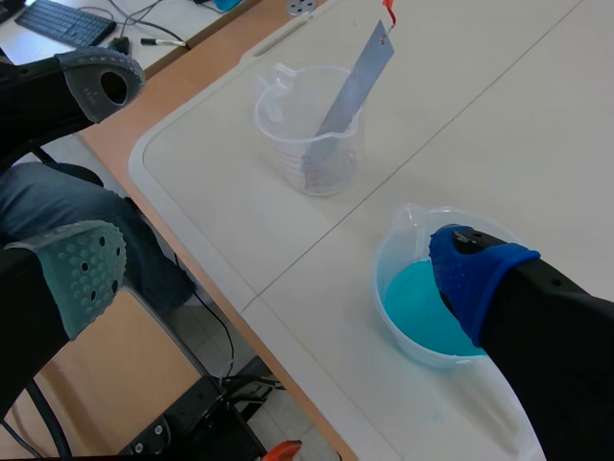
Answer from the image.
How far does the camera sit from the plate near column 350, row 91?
29.9 centimeters

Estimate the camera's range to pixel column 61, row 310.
8.8 centimeters

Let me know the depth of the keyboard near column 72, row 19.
106.9 centimeters

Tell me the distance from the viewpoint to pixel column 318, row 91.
34.3 centimeters

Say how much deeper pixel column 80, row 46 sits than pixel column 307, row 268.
66.7 centimeters

